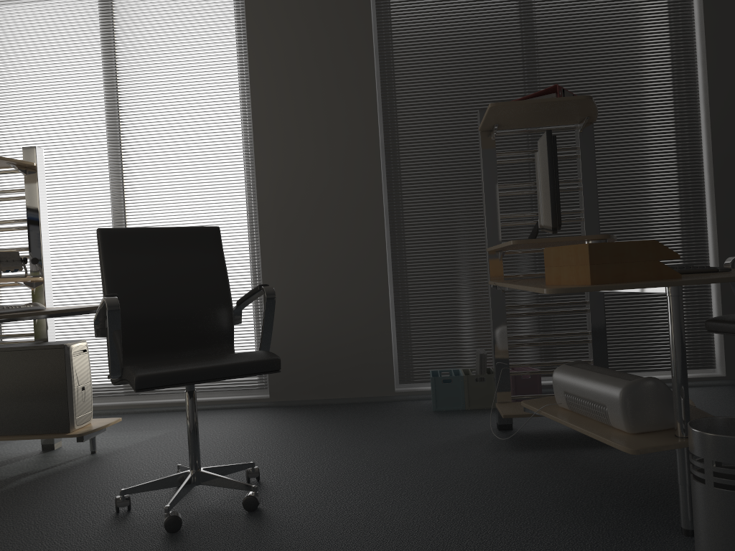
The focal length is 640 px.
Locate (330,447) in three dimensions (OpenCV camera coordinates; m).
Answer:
(-0.17, 0.81, 2.99)

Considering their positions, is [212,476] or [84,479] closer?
[212,476]

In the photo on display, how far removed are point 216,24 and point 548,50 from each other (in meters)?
2.13

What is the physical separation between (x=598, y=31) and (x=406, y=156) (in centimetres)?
141

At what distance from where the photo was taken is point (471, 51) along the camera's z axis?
401 cm

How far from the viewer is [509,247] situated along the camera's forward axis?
254 centimetres

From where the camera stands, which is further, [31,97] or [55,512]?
[31,97]

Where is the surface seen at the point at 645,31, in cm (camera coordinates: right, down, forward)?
(172, -151, 393)

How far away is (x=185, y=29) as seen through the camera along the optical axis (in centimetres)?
414

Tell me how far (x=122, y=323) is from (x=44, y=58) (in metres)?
2.72

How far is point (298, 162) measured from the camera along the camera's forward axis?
403cm

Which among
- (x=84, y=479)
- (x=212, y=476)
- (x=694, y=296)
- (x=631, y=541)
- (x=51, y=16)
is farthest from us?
(x=51, y=16)

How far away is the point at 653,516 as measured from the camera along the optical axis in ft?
6.42

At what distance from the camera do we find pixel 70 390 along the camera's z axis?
9.90 feet

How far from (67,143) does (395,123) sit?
2.24 metres

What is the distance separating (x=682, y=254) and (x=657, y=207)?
324 mm

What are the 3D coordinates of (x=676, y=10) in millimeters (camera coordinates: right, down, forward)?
(1902, -1633, 3919)

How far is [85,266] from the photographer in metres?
4.33

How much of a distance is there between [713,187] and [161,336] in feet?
10.8

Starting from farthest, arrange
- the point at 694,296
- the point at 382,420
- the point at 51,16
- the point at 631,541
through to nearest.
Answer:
the point at 51,16
the point at 694,296
the point at 382,420
the point at 631,541

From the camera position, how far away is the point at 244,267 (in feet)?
13.9

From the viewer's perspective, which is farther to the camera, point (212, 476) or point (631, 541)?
point (212, 476)

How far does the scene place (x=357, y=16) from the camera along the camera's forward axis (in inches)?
157
